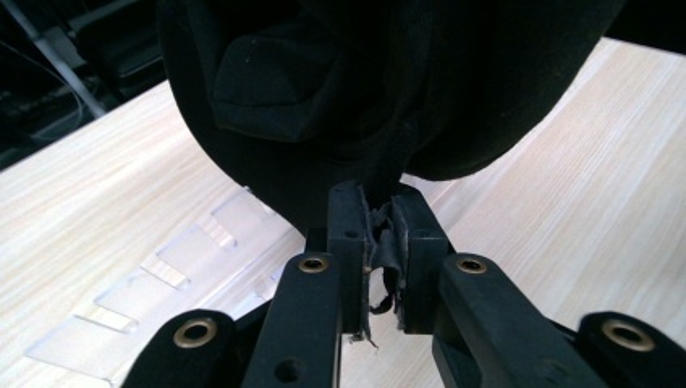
> Which of pixel (280,248) or pixel (397,293) is the shorter distance from the camera?
pixel (397,293)
> Point to a desk, then give the depth in cm. Not visible? Then just say "not visible".
(565,177), 28.5 cm
